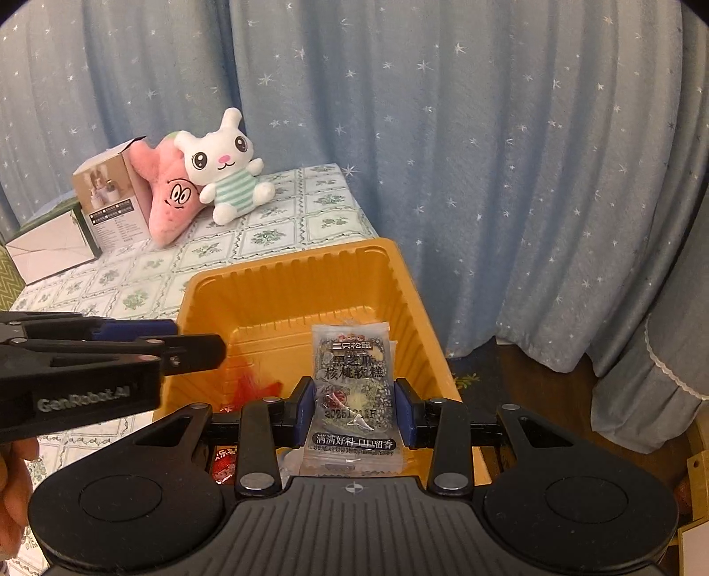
depth difference (the pink strawberry plush located at (171, 200) farther than the red packet located at (224, 463)) (centimeters): 28
the white bunny plush located at (226, 171) to the pink strawberry plush located at (171, 200) dist (centimeters): 12
camera range to the blue star curtain located at (443, 155) (centimeters): 69
the cardboard box located at (109, 195) depth estimate (centimeters): 47
the white bunny plush located at (226, 171) observed depth (centimeters): 48
camera-to-surface at (496, 377) distance (centimeters): 111
real distance the red packet located at (224, 463) to the blue star curtain located at (443, 155) (centimeters): 73
